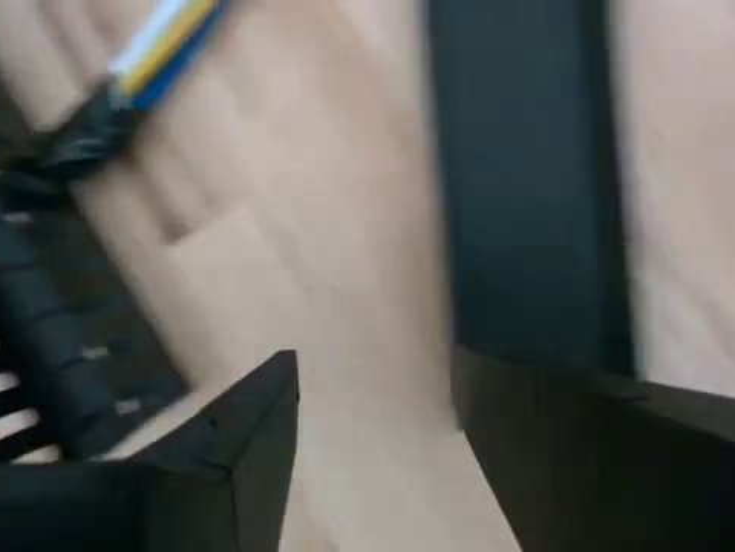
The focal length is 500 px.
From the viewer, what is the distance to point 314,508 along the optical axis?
16.0 centimetres

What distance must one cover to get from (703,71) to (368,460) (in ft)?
0.492

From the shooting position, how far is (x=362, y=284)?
0.512 feet

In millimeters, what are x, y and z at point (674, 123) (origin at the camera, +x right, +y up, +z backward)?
(87, 43, -146)

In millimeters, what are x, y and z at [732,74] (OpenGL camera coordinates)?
(101, 56, -144)

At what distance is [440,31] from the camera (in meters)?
0.150

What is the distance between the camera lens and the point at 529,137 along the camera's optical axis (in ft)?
0.489

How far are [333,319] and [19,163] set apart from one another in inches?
4.22

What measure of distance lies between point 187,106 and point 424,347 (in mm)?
109

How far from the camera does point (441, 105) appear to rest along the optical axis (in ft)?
0.495

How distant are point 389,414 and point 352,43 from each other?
0.116 m

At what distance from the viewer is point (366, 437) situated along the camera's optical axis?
0.158 m

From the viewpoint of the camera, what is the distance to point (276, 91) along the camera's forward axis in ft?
0.510

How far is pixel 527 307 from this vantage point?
0.151 m

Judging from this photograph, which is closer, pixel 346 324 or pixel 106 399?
pixel 106 399

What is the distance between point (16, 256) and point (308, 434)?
0.326 feet

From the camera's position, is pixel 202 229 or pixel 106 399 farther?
pixel 202 229

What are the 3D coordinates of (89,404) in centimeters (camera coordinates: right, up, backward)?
(-7.1, -3.3, -12.0)

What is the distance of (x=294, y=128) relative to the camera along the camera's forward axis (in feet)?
0.510

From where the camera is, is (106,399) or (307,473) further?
(307,473)

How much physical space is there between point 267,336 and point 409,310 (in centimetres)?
4.7
